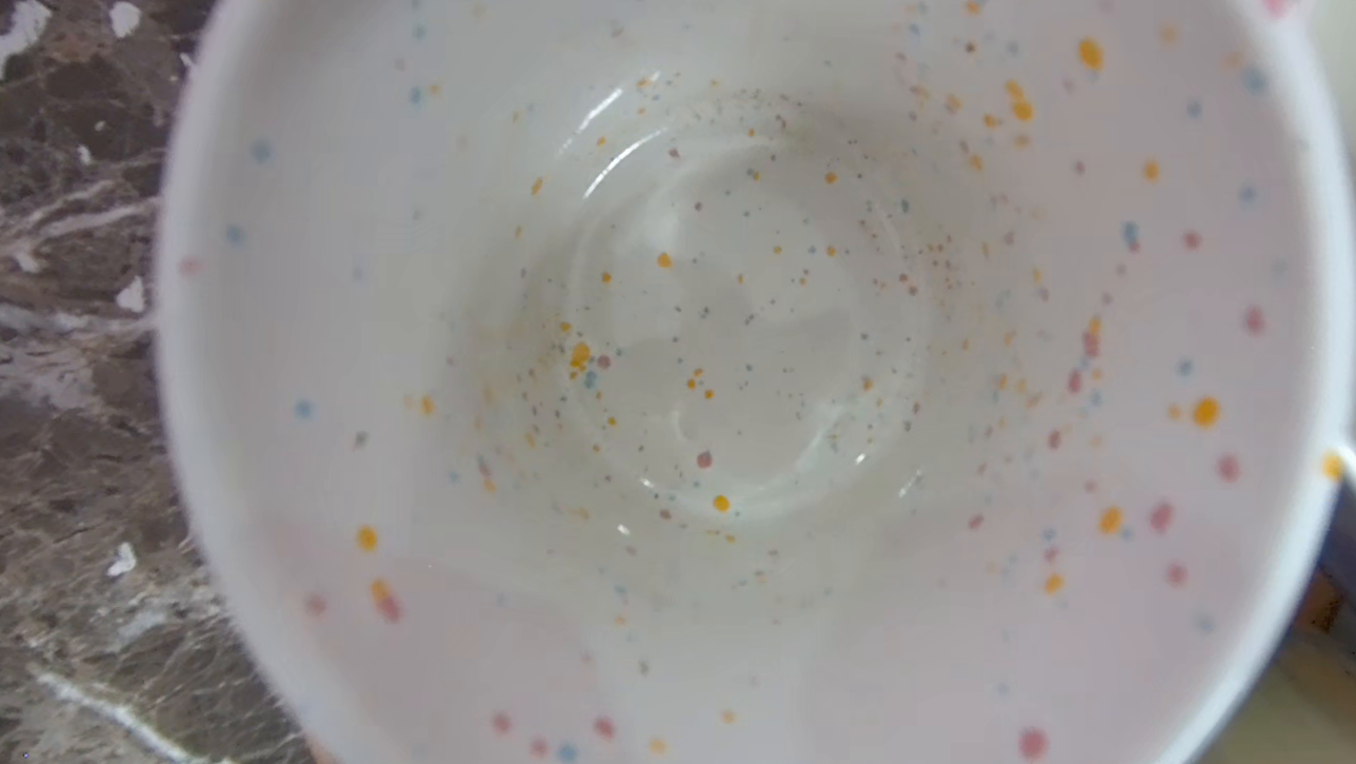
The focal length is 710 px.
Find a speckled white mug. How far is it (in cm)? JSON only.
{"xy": [757, 297], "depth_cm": 13.8}
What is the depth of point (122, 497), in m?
0.149
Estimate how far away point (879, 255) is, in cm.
13.5
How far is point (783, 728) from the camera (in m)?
0.073
